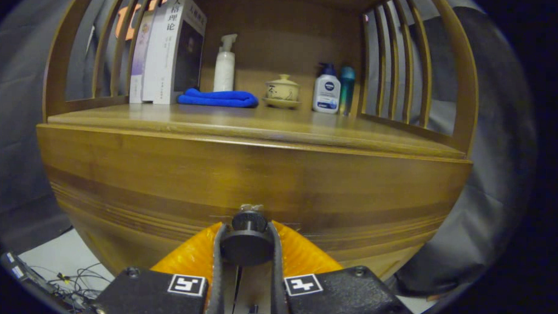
Would you say the surface at <366, 97> is behind the round dark drawer knob at <248, 239>, depth-wise, from the camera's view?

yep

please estimate depth for the surface at <180, 96>
(in mm) Tell me briefly.

Estimated at 298 mm.

Could you check which is nearer to the camera, the surface at <238, 245> or the wooden cabinet drawer at <251, 181>? Tell me briefly.

It looks like the surface at <238, 245> is nearer.

i need the depth for the surface at <258, 178>
(in mm) Tell me briefly.

Roughly 143 mm.

What's farther from the viewpoint: the surface at <89, 191> or the surface at <245, 35>? Tell me briefly.

Looks like the surface at <245, 35>.

Less than 200 mm from the camera: is that where the surface at <296, 136> is?

yep

